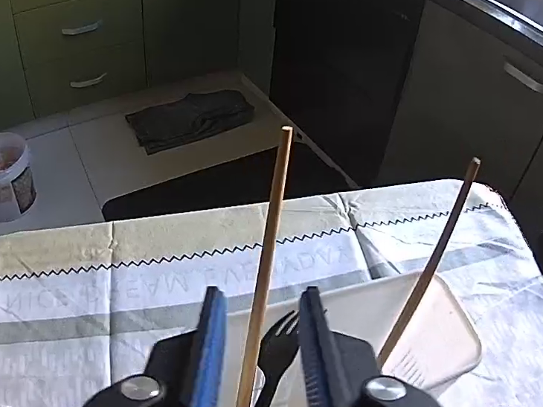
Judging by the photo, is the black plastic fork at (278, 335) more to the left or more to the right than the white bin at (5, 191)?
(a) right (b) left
(a)
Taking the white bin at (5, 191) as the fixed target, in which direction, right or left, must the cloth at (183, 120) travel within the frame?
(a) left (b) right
(a)
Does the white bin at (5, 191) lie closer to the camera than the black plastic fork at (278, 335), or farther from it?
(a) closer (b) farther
(b)
